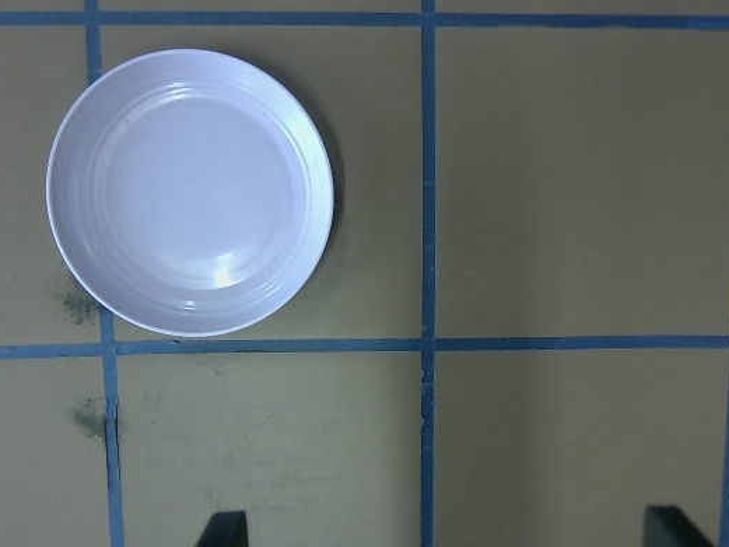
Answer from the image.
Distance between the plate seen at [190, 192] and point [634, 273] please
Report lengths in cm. Around 33.7 cm, point to point.
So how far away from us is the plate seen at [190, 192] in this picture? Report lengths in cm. Approximately 48.1 cm.
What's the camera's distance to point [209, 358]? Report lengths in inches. Approximately 19.4 in.
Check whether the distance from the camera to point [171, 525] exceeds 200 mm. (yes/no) Yes
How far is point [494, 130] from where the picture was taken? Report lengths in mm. Estimated at 476 mm.
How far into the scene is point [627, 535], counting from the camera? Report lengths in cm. The depth is 50.1 cm.
